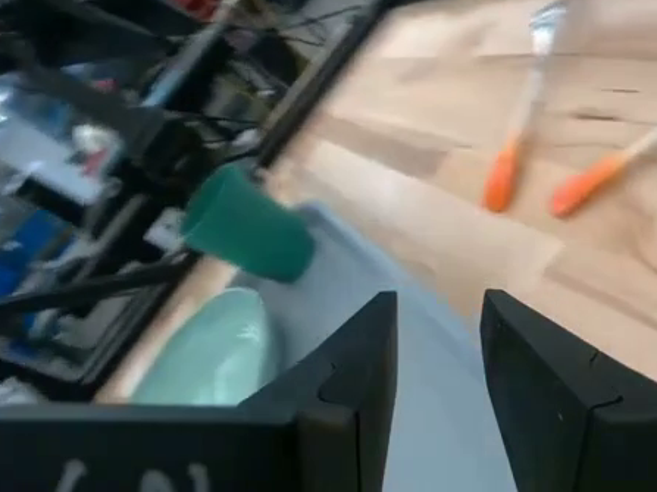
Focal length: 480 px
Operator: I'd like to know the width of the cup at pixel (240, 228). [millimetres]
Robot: 67 millimetres
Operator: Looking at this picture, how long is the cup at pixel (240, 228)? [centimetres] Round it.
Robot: 12 centimetres
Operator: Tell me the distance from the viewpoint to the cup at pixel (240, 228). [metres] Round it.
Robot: 0.40 metres
